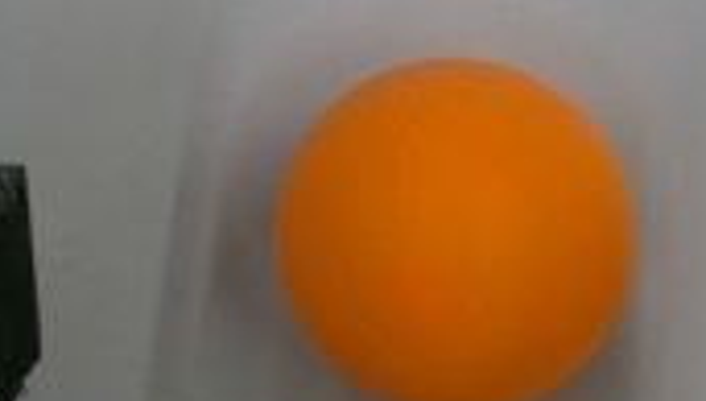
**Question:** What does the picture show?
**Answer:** A smooth orange ball sits against a plain grey surface, with part of a dark object at the left edge.

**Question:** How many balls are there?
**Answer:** There is one ball.

**Question:** So how far away from us is the spot at pixel 249,14 in this picture in millimetres? No need to be exact.
**Answer:** 131

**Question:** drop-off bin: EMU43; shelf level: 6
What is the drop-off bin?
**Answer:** The drop-off bin is EMU43.

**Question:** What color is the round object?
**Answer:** The round object is orange.

